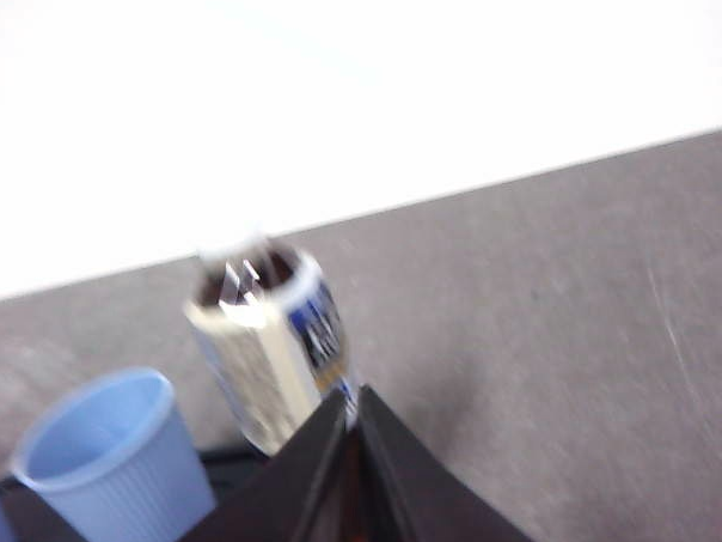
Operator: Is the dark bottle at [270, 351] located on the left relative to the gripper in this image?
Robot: yes
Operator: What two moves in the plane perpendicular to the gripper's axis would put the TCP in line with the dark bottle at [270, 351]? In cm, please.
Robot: left 3.1, down 3.1
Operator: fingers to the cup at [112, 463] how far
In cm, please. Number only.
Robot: 18.6
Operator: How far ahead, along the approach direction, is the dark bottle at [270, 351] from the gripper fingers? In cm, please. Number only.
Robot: 8.0
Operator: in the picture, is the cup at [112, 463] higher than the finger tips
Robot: no
